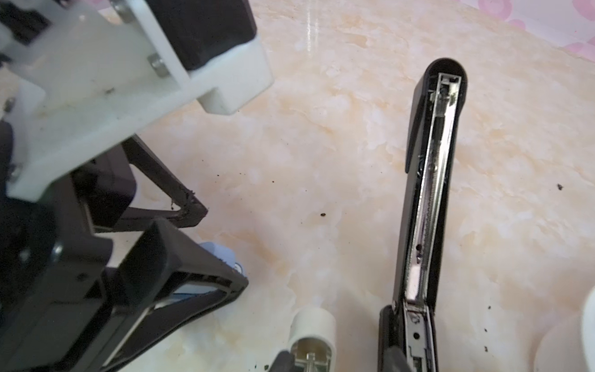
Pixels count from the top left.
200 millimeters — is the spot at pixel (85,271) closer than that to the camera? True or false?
True.
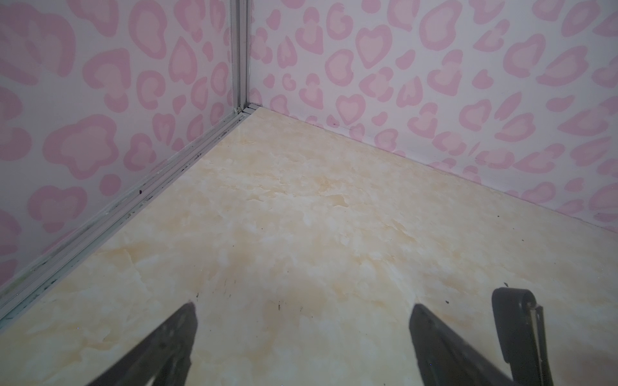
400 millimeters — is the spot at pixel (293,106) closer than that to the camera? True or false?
False.
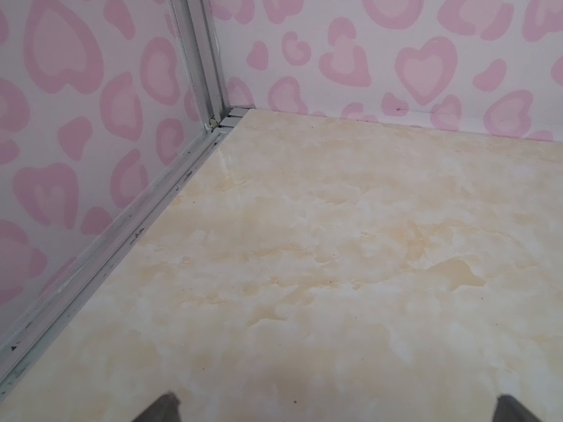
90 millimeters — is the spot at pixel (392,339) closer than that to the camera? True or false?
False.
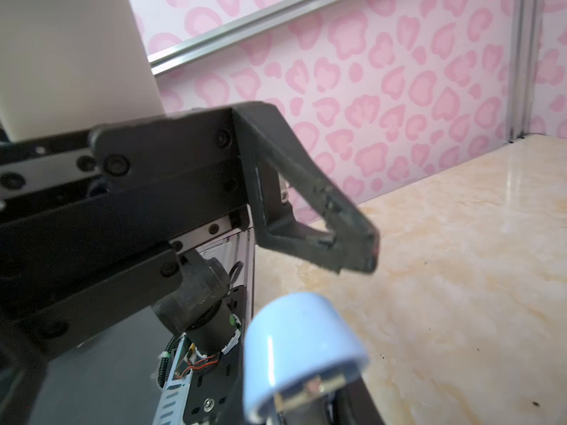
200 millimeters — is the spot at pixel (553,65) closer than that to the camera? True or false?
False.
